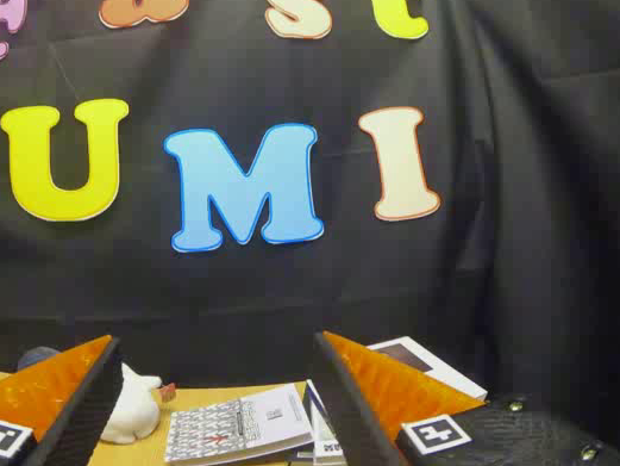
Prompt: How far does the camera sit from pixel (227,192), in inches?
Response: 34.0 inches from the camera.

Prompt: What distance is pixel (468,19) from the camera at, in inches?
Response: 35.3 inches or so.

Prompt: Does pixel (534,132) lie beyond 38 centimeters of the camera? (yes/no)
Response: Yes.

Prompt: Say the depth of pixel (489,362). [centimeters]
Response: It's about 100.8 centimeters away.

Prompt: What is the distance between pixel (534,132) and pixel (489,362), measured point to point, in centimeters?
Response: They're about 71.9 centimeters apart.

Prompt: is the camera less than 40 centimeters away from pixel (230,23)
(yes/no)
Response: No.

